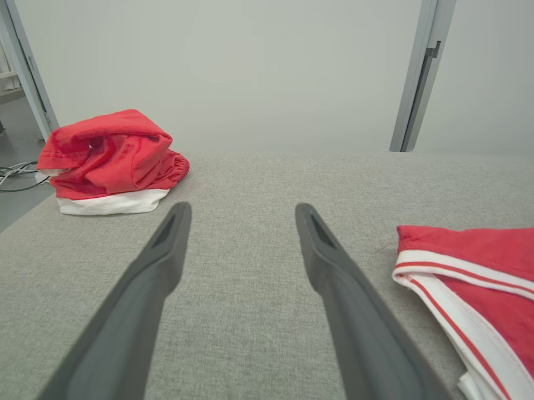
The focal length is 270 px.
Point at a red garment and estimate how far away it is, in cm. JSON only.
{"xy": [109, 148], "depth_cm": 30.9}
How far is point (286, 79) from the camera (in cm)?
66.3
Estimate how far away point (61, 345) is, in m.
0.19
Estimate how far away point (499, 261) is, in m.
0.18
